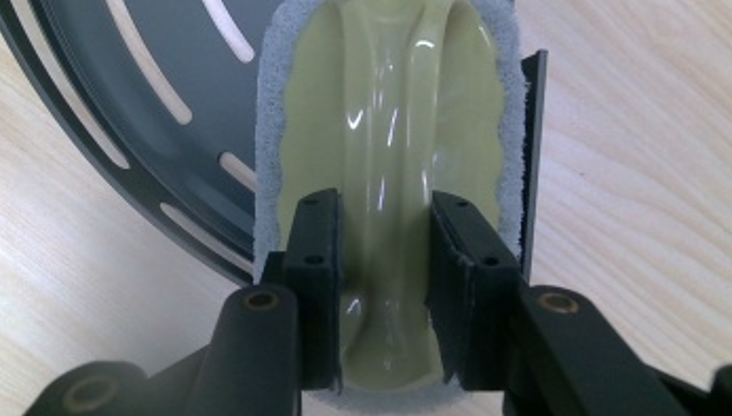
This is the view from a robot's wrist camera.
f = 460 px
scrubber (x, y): (384, 74)
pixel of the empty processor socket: Not in view.
